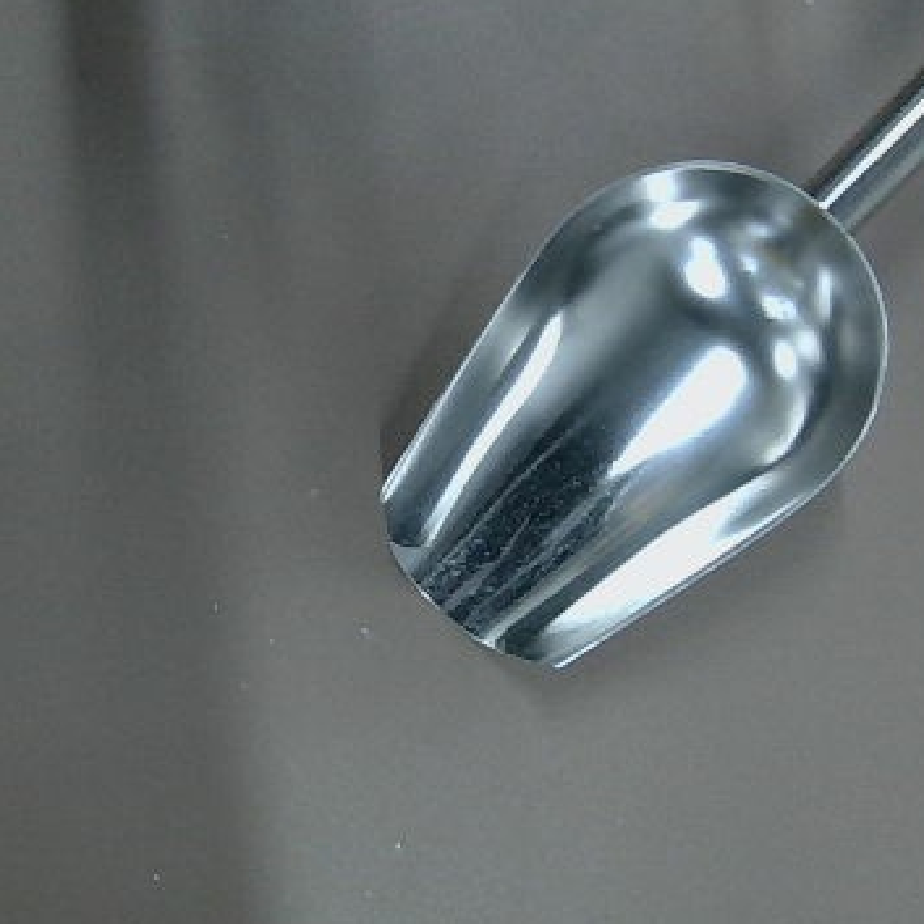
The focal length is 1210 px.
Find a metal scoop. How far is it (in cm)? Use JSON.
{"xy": [642, 422], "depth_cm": 32.9}
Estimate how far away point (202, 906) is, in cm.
35.1
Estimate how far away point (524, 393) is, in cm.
32.7
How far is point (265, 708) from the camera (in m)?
0.351
